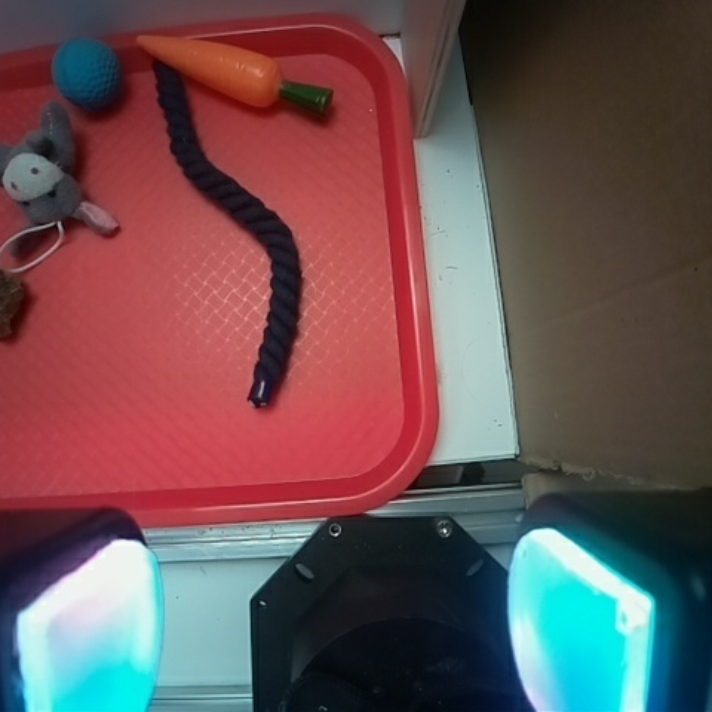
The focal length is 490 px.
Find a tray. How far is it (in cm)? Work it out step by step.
Location: (110, 404)
Endpoints: (129, 36), (156, 525)
Size in the image = sqrt((156 - 129)^2 + (525 - 36)^2) = 490 px
True size: about 30.7 cm
Distance = focal length * true size / size in the image = 490 * 30.7 / 490 = 30.7 cm
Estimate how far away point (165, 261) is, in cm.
30.4
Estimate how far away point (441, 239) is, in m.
0.306
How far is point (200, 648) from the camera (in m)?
0.292
